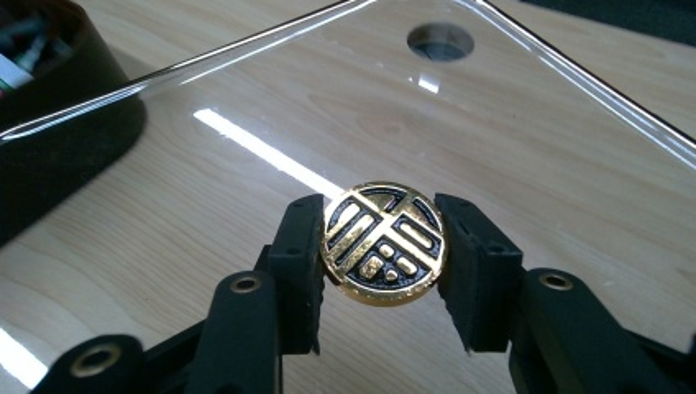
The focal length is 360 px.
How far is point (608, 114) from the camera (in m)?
0.224
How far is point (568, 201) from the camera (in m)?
0.190
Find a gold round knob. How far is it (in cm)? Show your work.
Position in the image: (383, 232)
Opposite edges: (383, 183), (383, 306)
Apparent size = 306 - 183 = 123 px
True size ≈ 3.2 cm
Distance from the camera = focal length * true size / apparent size = 360 * 3.2 / 123 = 9.4 cm
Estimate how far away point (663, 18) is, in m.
0.296
